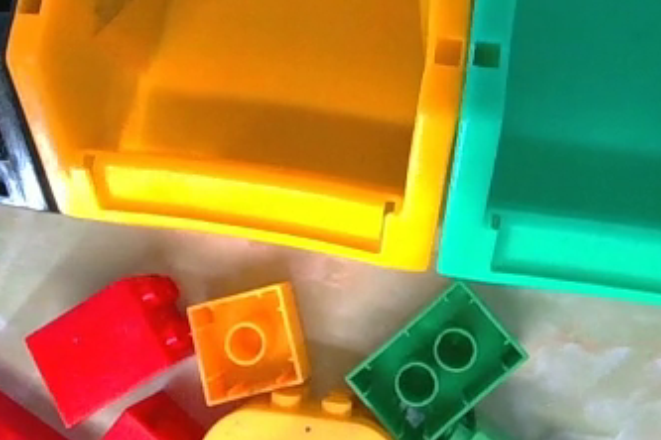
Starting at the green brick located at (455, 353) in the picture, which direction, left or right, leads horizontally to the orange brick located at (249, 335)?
left
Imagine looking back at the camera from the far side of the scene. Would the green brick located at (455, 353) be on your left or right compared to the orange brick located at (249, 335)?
left
